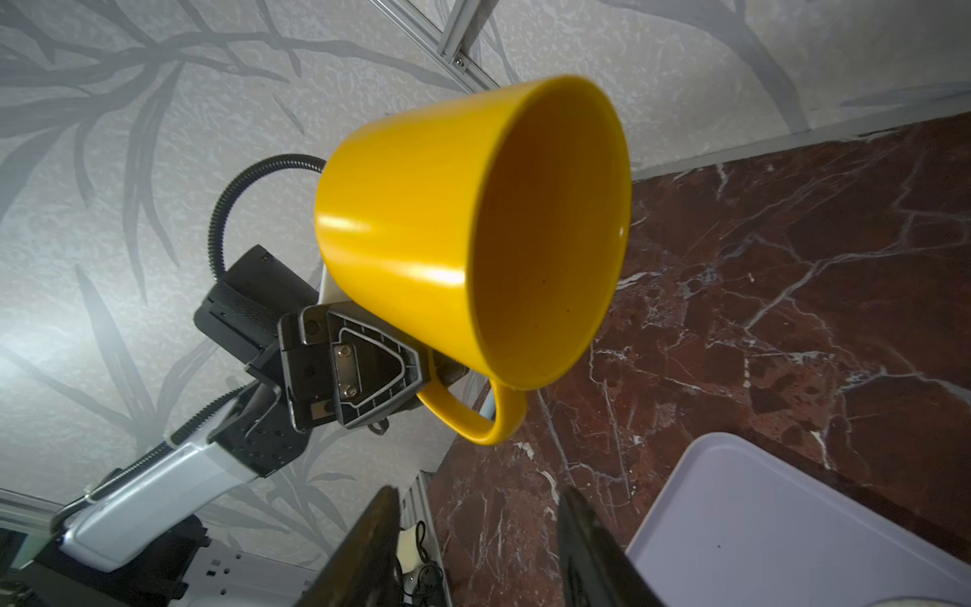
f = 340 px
Using the camera on my hand, how far up or down is the yellow mug from where I point?
1: up: 0.072 m
2: down: 0.072 m
=> 1
Forward gap along the approach axis between gripper tips and the yellow mug in meters?
=> 0.009 m.
